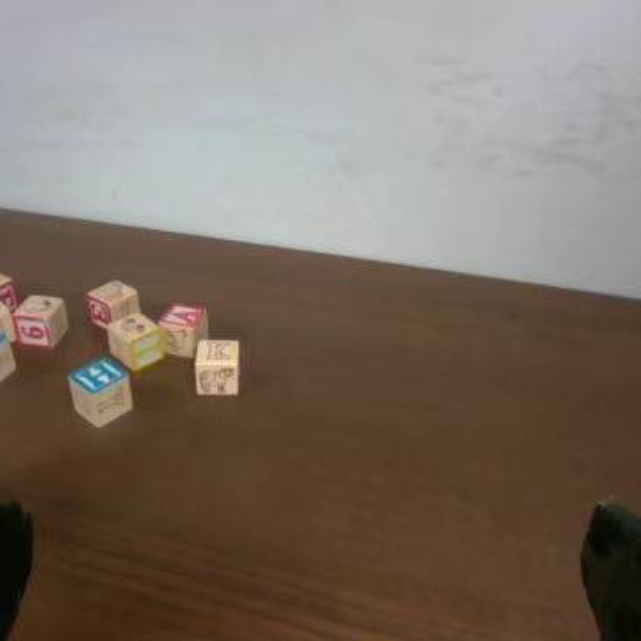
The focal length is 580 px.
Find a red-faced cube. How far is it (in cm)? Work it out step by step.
Position in the image: (43, 314)
Endpoints: (40, 296), (40, 346)
Apparent span = 346 - 296 = 50 px
Actual span ≈ 4.1 cm
Depth = focal length * actual span / apparent span = 580 * 4.1 / 50 = 47.6 cm
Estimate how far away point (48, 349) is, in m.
0.468
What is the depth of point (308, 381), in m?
0.454
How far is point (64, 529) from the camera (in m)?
0.327
